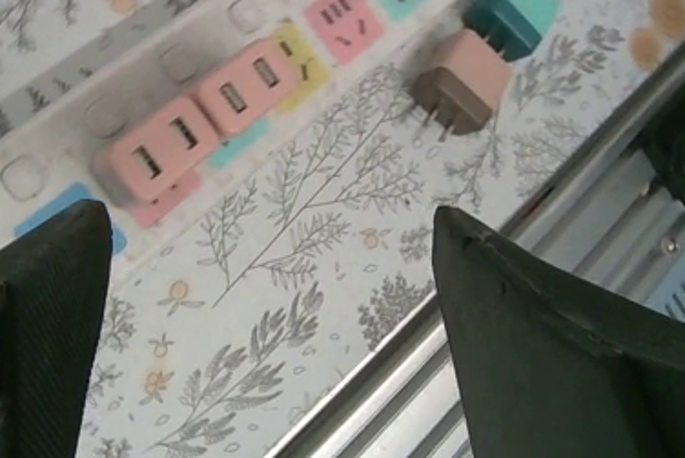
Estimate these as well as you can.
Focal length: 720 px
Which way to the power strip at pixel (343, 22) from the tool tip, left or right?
Right.

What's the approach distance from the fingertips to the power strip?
18.9 cm.

